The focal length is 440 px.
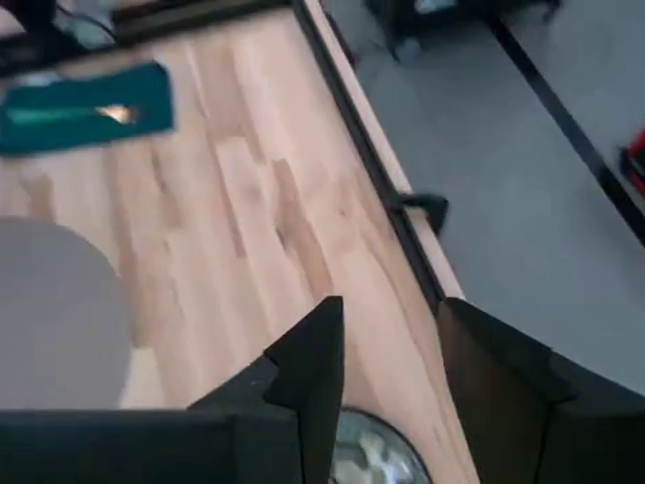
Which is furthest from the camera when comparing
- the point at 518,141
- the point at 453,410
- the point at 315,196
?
the point at 518,141

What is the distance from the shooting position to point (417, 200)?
0.53 meters

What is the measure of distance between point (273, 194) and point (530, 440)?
0.54 meters

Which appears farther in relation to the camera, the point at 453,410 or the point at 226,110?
the point at 226,110

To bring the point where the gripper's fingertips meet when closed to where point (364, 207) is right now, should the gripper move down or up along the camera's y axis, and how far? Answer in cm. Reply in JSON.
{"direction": "up", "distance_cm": 6.3}

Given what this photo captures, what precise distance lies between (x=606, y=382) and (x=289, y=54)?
27.68 inches

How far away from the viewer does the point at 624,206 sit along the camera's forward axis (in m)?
1.43

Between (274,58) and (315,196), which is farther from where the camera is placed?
(274,58)

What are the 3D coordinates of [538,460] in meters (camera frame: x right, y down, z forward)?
(0.031, 0.031, 0.060)

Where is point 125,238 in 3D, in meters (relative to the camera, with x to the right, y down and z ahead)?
(-0.247, -0.004, 0.569)

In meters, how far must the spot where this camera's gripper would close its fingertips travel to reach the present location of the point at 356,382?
0.40

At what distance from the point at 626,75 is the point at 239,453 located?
2.16 m

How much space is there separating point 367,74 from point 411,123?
288 millimetres

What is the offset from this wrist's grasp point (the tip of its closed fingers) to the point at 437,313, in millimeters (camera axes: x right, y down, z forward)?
(115, 64, 389)

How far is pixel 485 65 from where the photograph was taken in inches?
67.62

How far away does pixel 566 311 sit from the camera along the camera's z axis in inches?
51.16

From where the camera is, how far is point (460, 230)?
1.43 metres

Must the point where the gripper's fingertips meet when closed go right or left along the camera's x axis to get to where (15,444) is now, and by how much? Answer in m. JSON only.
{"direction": "left", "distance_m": 0.043}

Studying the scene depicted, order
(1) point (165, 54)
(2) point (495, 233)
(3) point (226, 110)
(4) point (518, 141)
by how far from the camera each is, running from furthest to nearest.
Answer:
(4) point (518, 141) > (2) point (495, 233) > (1) point (165, 54) > (3) point (226, 110)

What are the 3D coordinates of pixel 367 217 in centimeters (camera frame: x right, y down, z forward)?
(5.9, -3.2, 56.3)

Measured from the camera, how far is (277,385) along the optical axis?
0.06 m

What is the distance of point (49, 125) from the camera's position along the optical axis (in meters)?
0.65

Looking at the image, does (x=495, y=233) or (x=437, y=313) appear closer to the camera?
(x=437, y=313)

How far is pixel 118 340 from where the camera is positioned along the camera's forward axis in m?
0.52

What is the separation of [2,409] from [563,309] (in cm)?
136.2

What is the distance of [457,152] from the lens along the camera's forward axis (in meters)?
1.55

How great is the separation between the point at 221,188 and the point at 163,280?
0.456 ft
